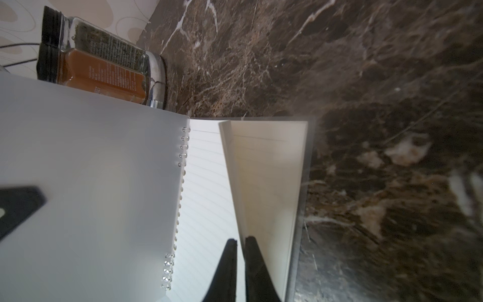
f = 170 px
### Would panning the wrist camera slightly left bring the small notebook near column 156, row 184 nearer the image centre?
yes

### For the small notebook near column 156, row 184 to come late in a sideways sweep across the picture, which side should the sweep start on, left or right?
right

